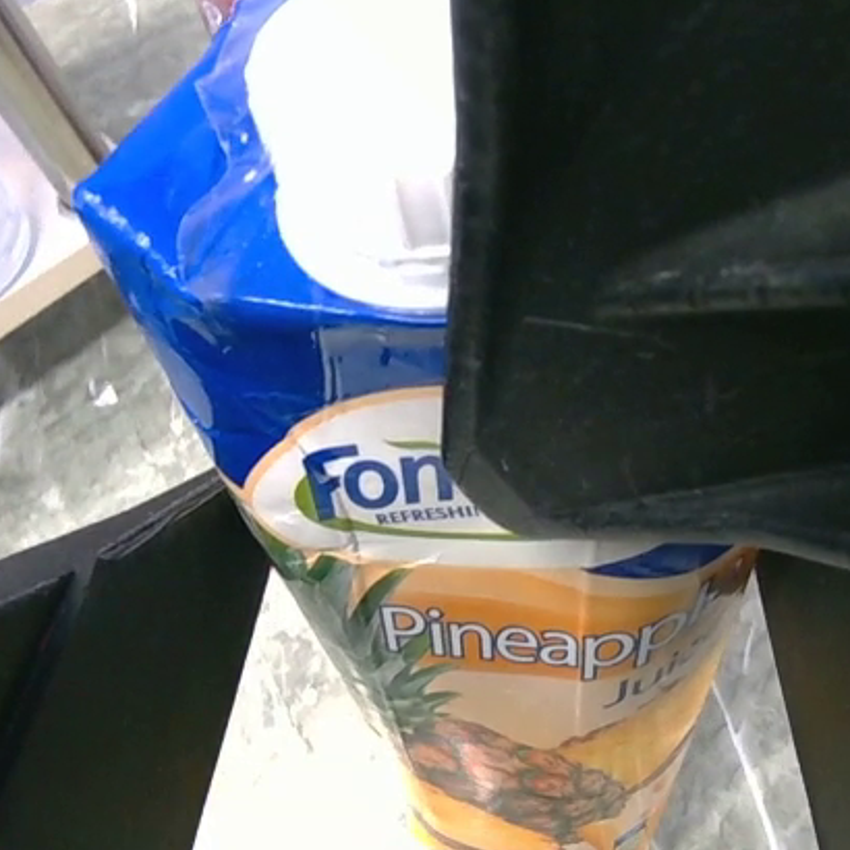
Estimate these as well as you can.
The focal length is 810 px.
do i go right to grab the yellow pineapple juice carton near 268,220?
No
